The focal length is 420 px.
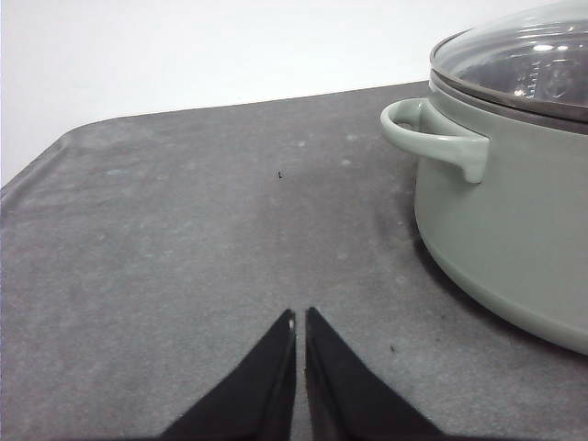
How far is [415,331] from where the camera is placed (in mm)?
266

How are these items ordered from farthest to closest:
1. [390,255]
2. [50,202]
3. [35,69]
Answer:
1. [35,69]
2. [50,202]
3. [390,255]

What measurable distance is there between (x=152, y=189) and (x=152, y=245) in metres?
0.117

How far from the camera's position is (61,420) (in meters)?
0.239

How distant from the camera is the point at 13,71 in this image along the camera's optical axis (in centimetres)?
66.3

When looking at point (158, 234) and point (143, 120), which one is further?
point (143, 120)

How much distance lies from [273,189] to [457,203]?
0.793 ft

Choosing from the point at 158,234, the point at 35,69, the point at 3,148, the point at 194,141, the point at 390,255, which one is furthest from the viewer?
the point at 3,148

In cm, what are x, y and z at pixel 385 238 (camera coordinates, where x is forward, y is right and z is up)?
(35.3, 6.7, -1.6)

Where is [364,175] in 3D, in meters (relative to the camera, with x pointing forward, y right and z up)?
(0.453, 0.063, 0.048)

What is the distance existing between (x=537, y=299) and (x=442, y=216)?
7.0 centimetres

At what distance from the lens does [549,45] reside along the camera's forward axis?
327 millimetres

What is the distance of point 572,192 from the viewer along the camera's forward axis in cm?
18.2

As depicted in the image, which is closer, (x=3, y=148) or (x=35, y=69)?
(x=35, y=69)

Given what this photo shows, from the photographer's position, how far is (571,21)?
32.5 centimetres

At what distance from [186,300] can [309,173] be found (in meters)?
0.216

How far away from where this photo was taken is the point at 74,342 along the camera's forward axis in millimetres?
289

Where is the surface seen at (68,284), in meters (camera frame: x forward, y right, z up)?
(0.343, -0.194, -0.053)

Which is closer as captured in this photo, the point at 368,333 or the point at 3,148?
the point at 368,333

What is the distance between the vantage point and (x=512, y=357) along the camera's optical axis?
0.795ft

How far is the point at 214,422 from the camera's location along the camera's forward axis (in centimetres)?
7.2

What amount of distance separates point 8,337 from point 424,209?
1.014 feet

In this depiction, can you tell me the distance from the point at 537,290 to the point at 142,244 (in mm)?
315
